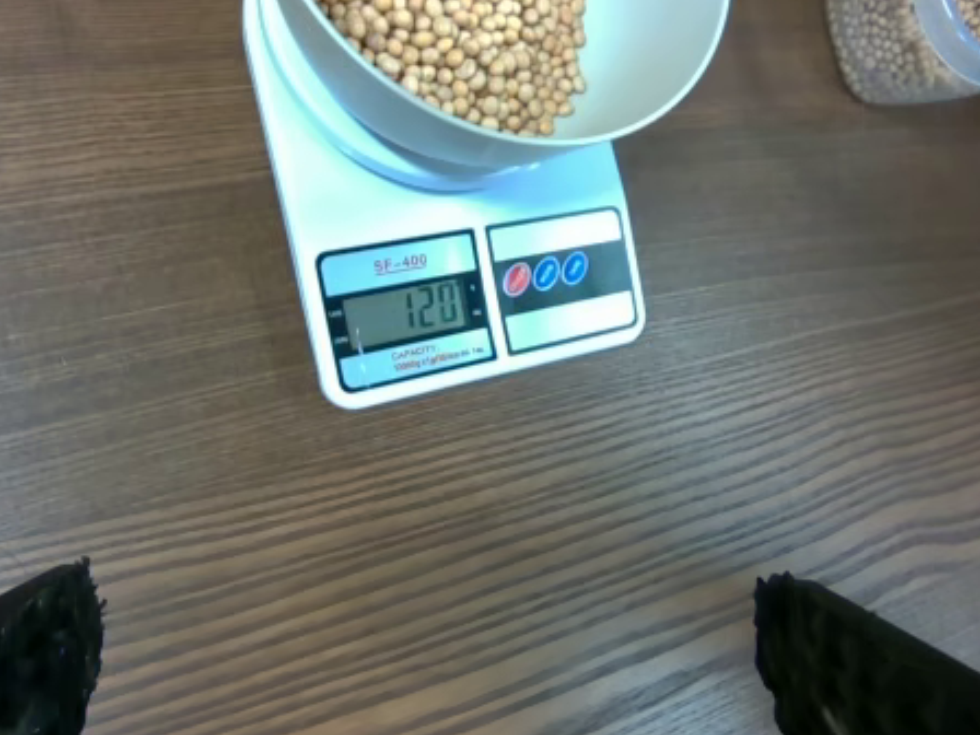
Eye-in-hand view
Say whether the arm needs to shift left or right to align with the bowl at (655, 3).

I'd say right.

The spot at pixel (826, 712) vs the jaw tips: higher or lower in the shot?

The spot at pixel (826, 712) is lower in the shot.

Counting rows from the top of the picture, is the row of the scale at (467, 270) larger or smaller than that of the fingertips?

The row number is smaller for the scale at (467, 270).

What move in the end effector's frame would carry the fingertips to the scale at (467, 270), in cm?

The gripper should go 0.8 cm right, 2.5 cm down and 20.9 cm forward.

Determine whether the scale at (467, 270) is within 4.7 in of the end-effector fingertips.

no

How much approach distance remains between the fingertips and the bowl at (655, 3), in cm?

23.9 cm ahead.

